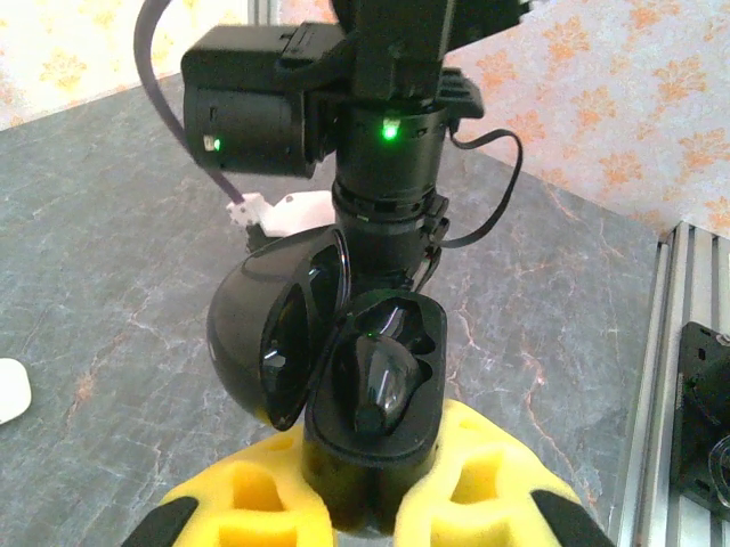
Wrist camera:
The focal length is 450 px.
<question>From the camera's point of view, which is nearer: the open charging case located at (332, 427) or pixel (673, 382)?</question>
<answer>The open charging case located at (332, 427)</answer>
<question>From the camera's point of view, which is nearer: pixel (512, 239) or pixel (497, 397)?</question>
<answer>Pixel (497, 397)</answer>
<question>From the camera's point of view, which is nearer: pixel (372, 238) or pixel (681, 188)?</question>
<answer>Pixel (372, 238)</answer>
